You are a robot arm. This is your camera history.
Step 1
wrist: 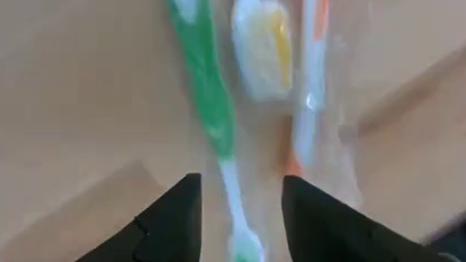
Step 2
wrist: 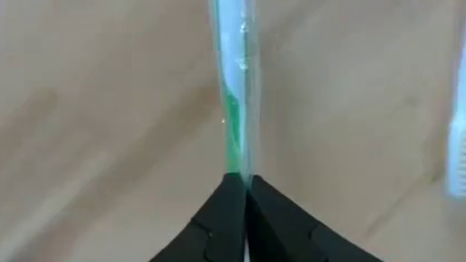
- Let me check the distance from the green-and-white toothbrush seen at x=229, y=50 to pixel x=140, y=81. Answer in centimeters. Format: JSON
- {"estimate_cm": 3.5}
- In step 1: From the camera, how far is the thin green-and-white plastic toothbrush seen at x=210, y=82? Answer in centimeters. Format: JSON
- {"estimate_cm": 12.7}
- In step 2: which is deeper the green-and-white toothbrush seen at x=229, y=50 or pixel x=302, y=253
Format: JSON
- {"estimate": "green-and-white toothbrush seen at x=229, y=50"}
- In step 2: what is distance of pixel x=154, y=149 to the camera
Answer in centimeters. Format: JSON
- {"estimate_cm": 13.7}
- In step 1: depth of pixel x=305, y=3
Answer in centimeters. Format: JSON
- {"estimate_cm": 12.7}
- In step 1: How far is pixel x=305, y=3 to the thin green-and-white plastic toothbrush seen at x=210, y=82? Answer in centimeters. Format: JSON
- {"estimate_cm": 4.3}
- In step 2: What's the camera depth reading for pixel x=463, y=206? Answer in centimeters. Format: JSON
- {"estimate_cm": 15.6}
